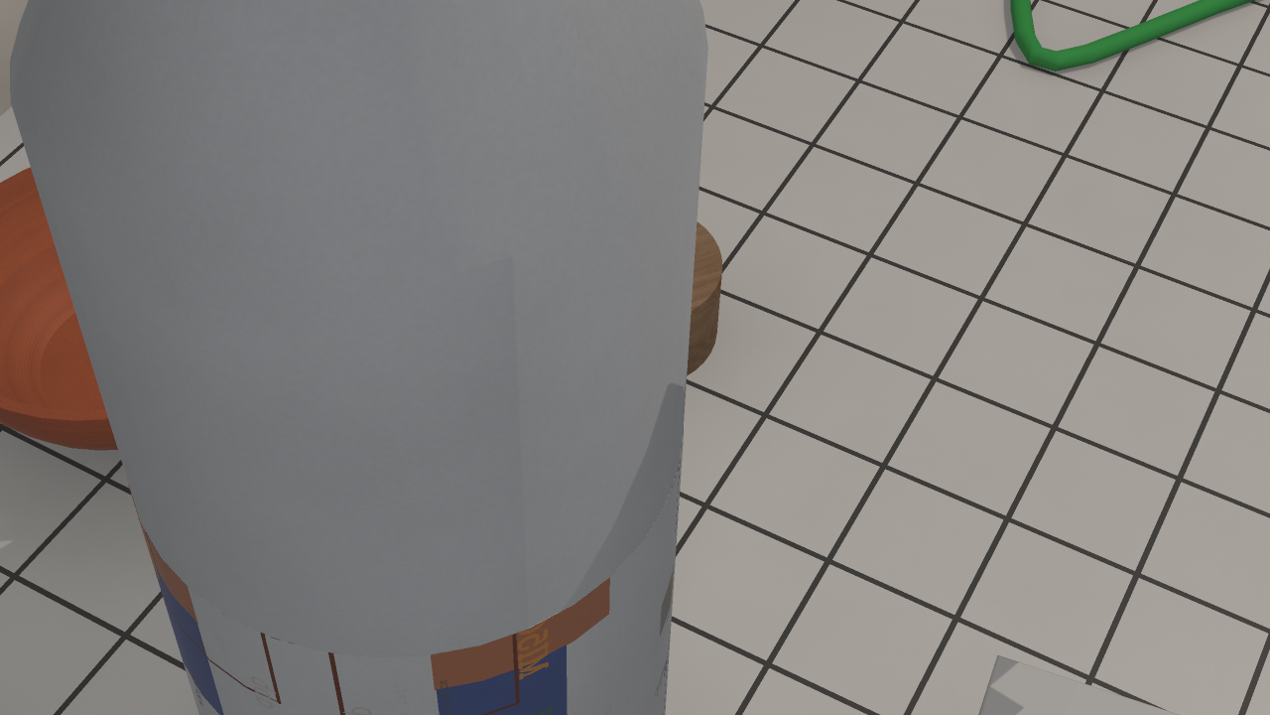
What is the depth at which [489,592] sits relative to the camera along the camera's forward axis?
25.5 cm

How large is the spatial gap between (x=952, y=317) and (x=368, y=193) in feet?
1.118

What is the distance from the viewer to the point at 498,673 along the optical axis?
0.891 feet

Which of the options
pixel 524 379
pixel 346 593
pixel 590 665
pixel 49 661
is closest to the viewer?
pixel 524 379

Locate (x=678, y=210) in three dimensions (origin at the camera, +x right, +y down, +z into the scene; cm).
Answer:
(0.5, -1.9, 23.2)

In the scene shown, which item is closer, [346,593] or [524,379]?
[524,379]

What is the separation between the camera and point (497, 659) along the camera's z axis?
10.58 inches

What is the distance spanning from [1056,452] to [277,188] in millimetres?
328

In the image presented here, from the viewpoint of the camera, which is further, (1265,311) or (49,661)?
(1265,311)

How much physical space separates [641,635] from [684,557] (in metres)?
0.166

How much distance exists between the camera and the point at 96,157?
0.208m

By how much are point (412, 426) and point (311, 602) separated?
1.68 inches

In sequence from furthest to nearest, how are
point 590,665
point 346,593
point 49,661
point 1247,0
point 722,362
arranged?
point 1247,0
point 722,362
point 49,661
point 590,665
point 346,593

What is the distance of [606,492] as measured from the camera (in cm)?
25.6

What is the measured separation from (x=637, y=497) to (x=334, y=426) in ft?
0.190

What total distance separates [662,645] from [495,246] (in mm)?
129

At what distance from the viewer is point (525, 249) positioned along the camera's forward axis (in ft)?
0.683

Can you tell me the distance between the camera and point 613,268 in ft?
0.729

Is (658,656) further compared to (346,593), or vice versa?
(658,656)

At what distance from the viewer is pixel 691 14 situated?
0.230m

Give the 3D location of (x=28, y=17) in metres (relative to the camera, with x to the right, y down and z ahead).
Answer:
(-0.074, -0.041, 0.222)

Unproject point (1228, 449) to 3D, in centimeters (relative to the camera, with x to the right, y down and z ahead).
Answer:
(15.9, 2.5, 49.0)

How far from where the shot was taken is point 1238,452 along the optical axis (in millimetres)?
489
